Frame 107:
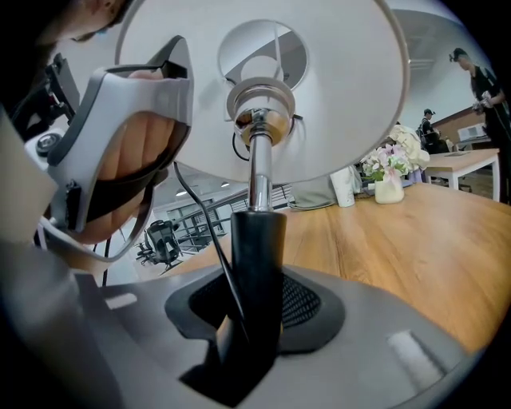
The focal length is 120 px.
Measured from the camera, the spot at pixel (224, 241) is 49.1 centimeters away.
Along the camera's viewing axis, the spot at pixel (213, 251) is 41.9 centimeters out.
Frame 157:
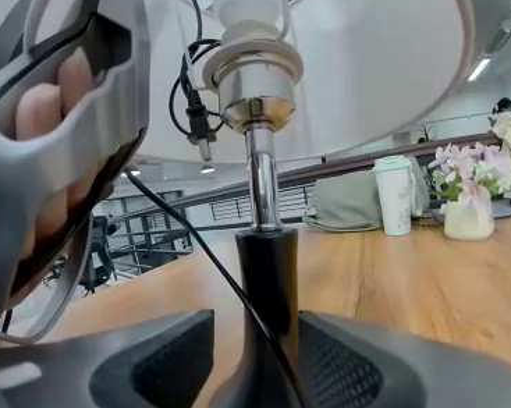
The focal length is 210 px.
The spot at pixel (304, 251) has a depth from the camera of 45.3 centimeters.
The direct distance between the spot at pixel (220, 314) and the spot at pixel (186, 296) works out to 9.9 centimeters.
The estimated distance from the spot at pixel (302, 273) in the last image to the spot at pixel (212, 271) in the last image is 20.4 centimeters.
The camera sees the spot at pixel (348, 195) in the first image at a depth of 37.1 centimeters.
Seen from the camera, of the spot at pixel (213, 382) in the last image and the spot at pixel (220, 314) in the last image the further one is the spot at pixel (220, 314) in the last image.
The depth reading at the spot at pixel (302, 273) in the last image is 33.5 centimeters.
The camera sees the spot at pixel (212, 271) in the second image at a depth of 44.0 centimeters.
